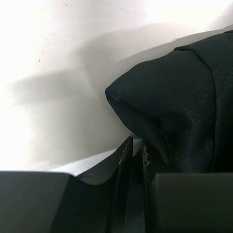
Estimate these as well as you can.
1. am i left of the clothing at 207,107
Yep.
